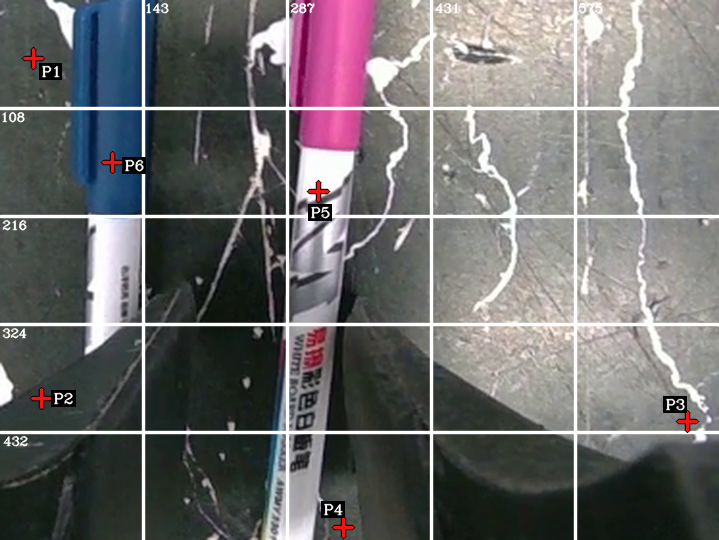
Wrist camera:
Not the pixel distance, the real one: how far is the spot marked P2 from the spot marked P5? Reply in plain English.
I get 6.5 centimetres.

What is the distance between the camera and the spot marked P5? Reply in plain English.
It's 13.8 centimetres away.

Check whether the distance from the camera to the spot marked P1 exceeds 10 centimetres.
Yes

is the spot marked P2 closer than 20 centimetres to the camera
Yes

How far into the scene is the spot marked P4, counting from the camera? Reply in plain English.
Estimated at 16.6 centimetres.

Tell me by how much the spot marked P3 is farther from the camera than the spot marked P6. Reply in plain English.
3.0 centimetres behind.

